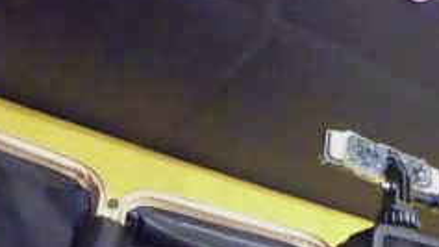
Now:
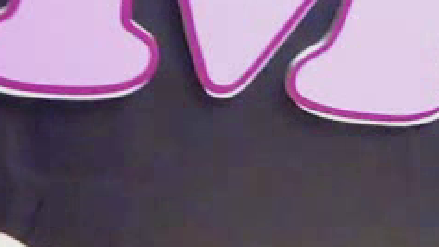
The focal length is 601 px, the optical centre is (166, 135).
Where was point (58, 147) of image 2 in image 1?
[301, 4]
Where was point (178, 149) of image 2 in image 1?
[373, 29]
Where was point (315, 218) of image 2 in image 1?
out of view
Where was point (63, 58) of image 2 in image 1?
out of view
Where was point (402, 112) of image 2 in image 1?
out of view
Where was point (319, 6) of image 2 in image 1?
out of view
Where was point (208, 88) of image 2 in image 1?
out of view
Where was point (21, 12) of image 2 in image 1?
out of view
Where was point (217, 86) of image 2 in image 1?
out of view
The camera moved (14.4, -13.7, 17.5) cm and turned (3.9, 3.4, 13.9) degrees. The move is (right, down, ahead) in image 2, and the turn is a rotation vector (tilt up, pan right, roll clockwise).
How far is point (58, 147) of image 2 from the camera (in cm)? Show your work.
Same point in image 1: (301, 4)
Lens distortion: too large to triangulate
Depth by eye ≈ 42.1 cm
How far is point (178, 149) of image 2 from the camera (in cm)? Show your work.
Same point in image 1: (373, 29)
Lens distortion: too large to triangulate
Depth by eye ≈ 43.9 cm
